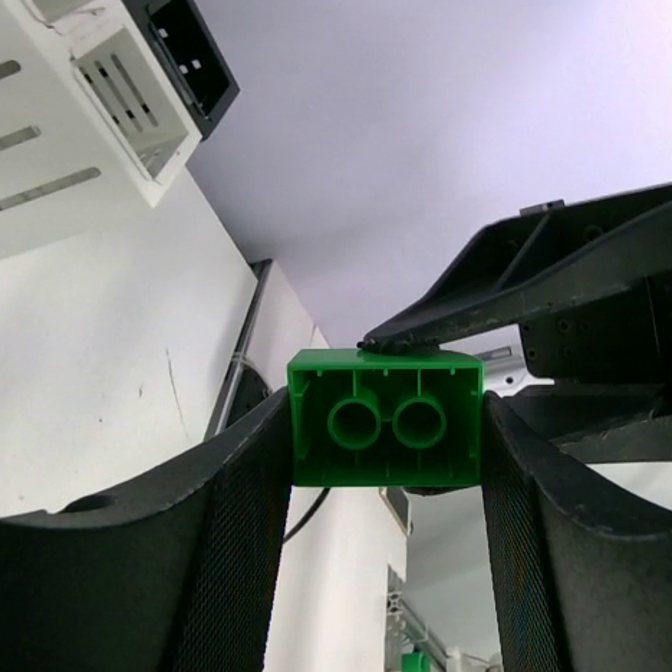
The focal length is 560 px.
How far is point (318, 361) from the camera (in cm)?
13.6
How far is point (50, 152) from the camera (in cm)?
31.6
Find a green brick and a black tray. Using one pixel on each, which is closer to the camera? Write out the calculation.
Green brick: pixel (385, 418), depth ≈ 13.5 cm
Black tray: pixel (184, 48), depth ≈ 46.4 cm
Comparison: 13.5 < 46.4
Closer: green brick
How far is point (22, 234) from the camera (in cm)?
35.4
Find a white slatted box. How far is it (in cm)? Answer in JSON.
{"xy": [53, 119], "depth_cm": 30.3}
